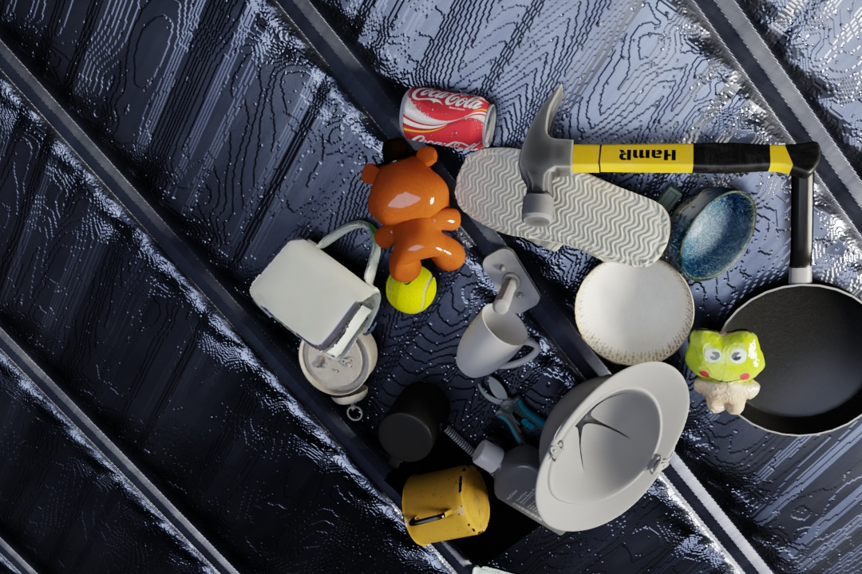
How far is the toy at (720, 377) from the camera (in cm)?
88.4
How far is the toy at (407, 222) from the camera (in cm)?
90.7
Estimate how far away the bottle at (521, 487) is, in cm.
102.8
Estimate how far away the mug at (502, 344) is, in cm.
97.8
